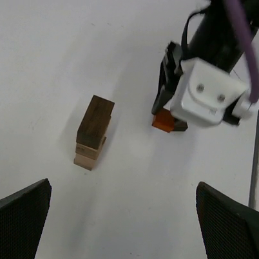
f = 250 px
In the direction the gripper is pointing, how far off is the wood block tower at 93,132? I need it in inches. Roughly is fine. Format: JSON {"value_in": 5}
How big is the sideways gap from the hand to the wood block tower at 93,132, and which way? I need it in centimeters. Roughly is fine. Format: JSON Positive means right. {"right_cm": -4}
